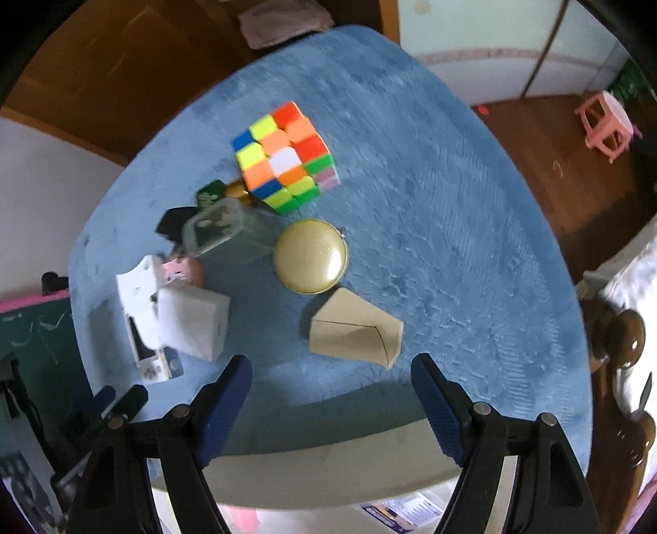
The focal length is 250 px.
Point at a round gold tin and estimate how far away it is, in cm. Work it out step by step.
Position in the image: (309, 263)
Edges: (311, 218), (311, 294)
Apparent size = 294 - 218 = 76 px
Real size ≈ 5.2 cm
Depth = focal length × real size / apparent size = 250 × 5.2 / 76 = 17.1 cm
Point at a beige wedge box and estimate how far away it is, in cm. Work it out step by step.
Position in the image: (353, 333)
Edges: (312, 317), (402, 336)
Apparent size = √((402 - 312)² + (336 - 317)²) = 92 px
Real size ≈ 5.8 cm
Depth = focal length × real size / apparent size = 250 × 5.8 / 92 = 15.8 cm
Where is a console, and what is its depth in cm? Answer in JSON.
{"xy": [154, 366], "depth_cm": 19.7}
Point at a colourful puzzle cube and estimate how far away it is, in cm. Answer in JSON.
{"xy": [283, 156], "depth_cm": 13.8}
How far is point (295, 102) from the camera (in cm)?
19.3
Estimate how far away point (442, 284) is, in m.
0.165
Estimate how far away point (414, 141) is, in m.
0.170
